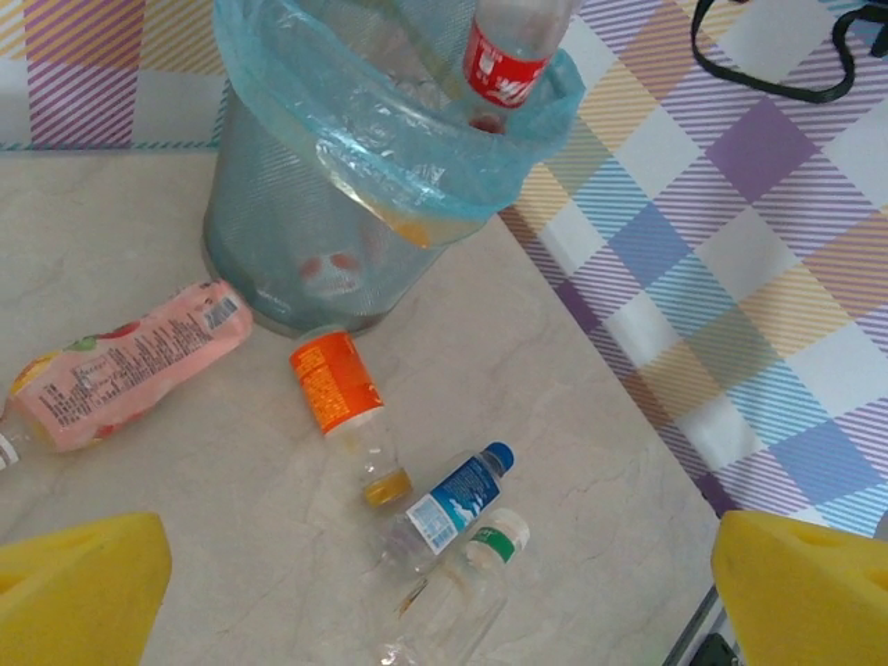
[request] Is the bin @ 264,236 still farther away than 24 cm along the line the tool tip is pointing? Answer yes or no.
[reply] Yes.
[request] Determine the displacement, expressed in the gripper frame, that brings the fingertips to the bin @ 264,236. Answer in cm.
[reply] 13.6 cm to the left / 4.6 cm down / 35.3 cm forward.
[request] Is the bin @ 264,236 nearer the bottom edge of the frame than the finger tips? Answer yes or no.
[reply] No.
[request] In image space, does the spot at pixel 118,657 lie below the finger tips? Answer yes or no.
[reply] Yes.
